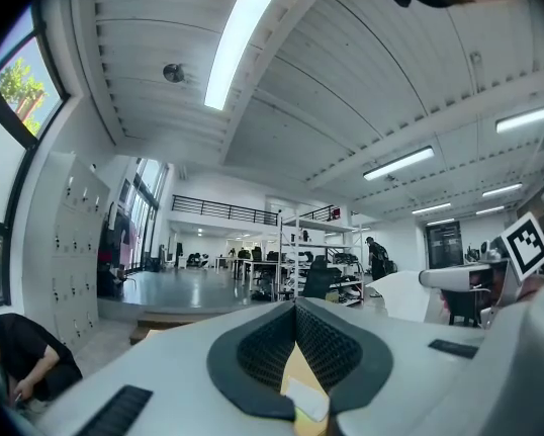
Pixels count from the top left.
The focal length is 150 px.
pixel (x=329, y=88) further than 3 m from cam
no

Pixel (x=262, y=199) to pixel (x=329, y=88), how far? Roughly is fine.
3.7 m

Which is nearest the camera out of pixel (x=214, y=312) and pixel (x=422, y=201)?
pixel (x=214, y=312)

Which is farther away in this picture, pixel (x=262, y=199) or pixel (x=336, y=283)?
pixel (x=262, y=199)

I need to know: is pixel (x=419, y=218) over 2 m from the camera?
yes

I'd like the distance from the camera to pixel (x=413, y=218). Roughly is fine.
3.7 m

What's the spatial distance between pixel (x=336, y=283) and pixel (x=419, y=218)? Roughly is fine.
4.0 m

